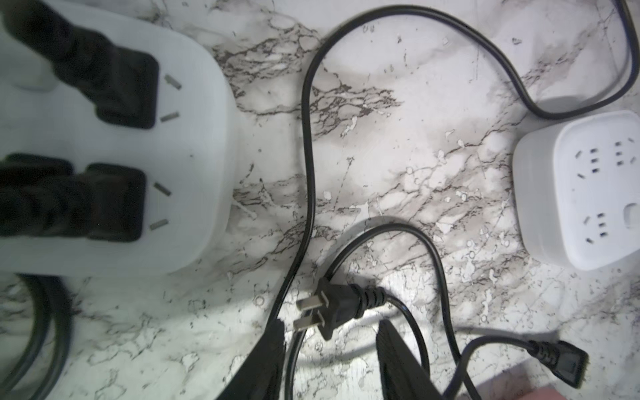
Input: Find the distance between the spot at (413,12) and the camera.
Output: 14.4 cm
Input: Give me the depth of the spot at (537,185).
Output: 14.8 cm
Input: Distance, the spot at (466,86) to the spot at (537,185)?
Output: 7.8 cm
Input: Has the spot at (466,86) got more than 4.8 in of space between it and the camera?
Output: yes
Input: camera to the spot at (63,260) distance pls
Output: 8.5 cm
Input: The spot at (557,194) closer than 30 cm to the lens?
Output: yes
